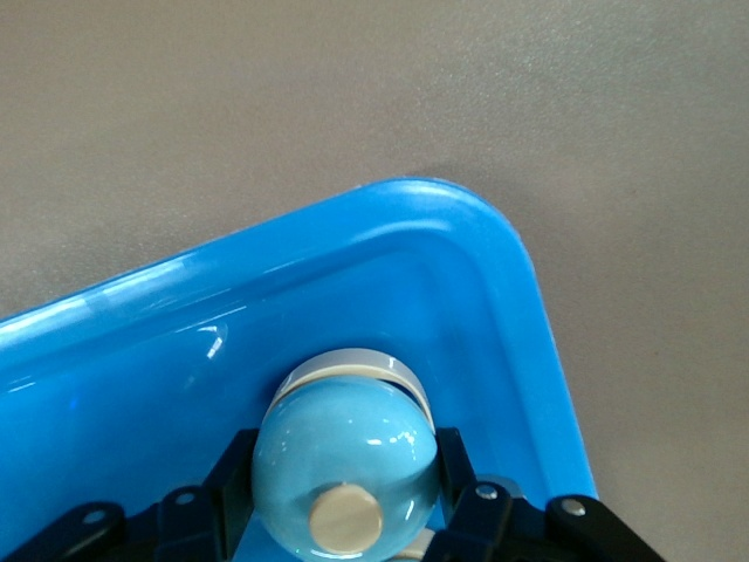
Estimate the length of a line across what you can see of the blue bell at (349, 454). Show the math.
True span ≈ 5.3 cm
Endpoints: (253, 454), (437, 454)
Span in pixels = 437 - 253 = 184 px
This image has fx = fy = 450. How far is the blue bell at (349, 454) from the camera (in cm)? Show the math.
Depth = focal length × true span / span in pixels = 450 × 5.3 / 184 = 13.0 cm
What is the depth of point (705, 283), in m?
0.164
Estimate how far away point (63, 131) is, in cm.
15.0
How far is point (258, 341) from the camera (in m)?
0.161
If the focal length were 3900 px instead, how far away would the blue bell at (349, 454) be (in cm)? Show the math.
Depth = focal length × true span / span in pixels = 3900 × 5.3 / 184 = 112.3 cm
